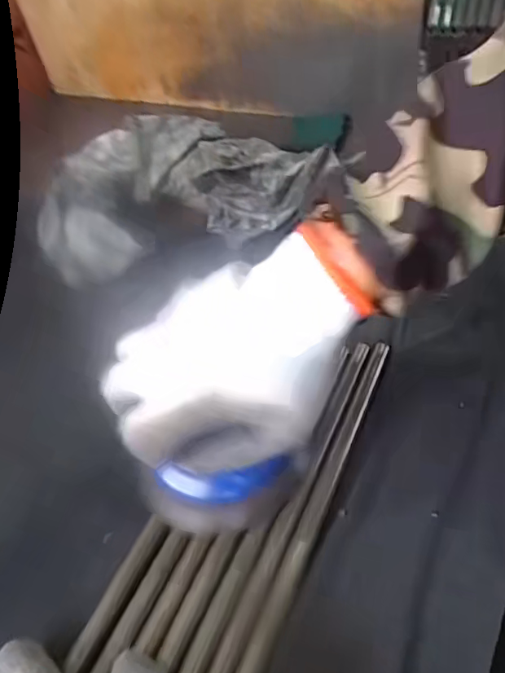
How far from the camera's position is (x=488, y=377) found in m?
0.377

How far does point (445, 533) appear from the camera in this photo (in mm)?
297

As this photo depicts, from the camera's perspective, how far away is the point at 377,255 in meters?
0.236

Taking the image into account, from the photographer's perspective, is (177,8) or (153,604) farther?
(177,8)

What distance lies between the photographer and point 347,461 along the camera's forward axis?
0.341 m

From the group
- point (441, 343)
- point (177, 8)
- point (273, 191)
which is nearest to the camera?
point (441, 343)

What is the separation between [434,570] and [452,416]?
11.2cm

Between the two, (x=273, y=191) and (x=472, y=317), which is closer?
(x=472, y=317)

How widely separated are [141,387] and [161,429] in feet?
0.094

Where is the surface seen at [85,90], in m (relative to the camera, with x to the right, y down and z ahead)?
(-0.301, -0.443, 0.906)

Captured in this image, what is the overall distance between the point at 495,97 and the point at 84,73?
0.827 meters

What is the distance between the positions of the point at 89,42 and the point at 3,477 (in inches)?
28.33

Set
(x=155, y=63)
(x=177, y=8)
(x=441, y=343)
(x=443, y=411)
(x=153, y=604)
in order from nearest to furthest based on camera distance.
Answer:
(x=153, y=604)
(x=443, y=411)
(x=441, y=343)
(x=177, y=8)
(x=155, y=63)

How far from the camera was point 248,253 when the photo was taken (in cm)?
51.4

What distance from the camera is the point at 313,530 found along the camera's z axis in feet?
1.008

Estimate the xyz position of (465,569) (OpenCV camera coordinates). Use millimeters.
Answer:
(119, 131, 281)

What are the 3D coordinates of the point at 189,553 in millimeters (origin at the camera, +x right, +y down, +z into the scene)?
(-40, 136, 314)

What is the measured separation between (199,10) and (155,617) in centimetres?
72.0

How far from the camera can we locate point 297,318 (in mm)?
267

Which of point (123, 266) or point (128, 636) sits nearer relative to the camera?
point (128, 636)

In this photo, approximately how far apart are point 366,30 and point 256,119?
0.640 ft

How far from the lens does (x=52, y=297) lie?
517mm

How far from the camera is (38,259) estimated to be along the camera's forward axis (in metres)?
0.514
